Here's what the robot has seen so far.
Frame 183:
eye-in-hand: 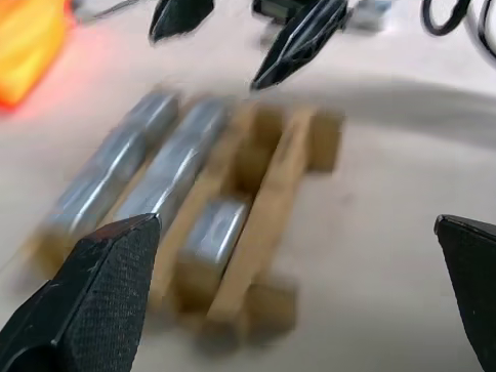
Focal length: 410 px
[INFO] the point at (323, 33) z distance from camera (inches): 9
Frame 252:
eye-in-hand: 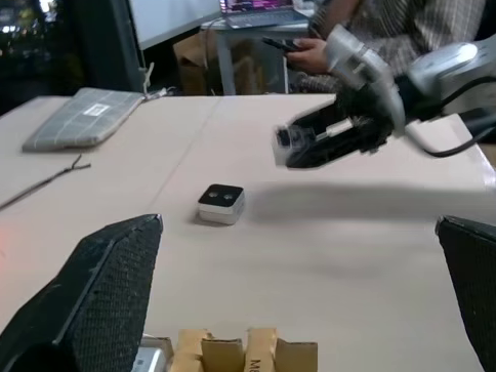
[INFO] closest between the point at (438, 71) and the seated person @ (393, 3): point at (438, 71)
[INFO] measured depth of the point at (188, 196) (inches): 18
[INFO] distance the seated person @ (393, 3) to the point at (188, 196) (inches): 32
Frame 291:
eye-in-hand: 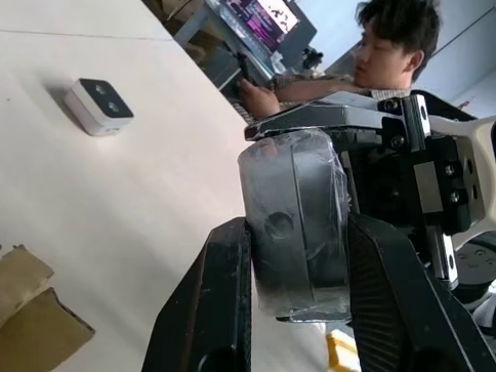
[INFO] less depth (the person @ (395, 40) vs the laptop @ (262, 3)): person
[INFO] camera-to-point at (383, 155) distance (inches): 6
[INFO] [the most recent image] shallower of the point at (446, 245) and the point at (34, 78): point at (446, 245)
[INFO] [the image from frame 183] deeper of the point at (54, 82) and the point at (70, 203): point at (54, 82)
